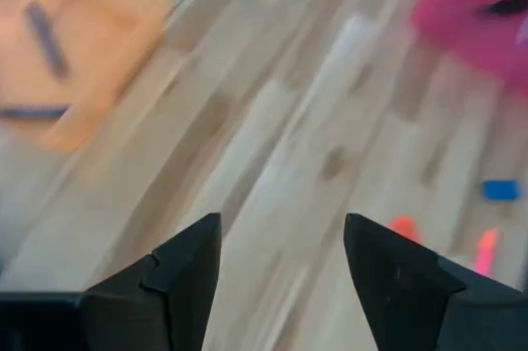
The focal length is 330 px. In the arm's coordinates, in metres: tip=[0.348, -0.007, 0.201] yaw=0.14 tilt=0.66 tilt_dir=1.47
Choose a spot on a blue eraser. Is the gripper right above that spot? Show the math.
Blue eraser: at (501, 190)
Spot straight below the gripper: (230, 257)
Gap right in the image ≈ 0.317 m
Gap up in the image ≈ 0.078 m
Image right, in the arm's axes = (cos(yaw), sin(yaw)) = (cos(0.14), sin(0.14)) = (0.990, 0.140)
Image up, in the arm's axes = (-sin(yaw), cos(yaw)) = (-0.140, 0.990)
Move = gap right * image right + gap up * image up = 0.317 * (0.990, 0.140) + 0.078 * (-0.140, 0.990) = (0.303, 0.122) m
Target = tip + move = (0.348, -0.007) + (0.303, 0.122) = (0.651, 0.115) m
Length of the move = sqrt(0.303^2 + 0.122^2) = 0.327 m
Lined up (within 0.02 m)? 0.327 >= 0.02, so no
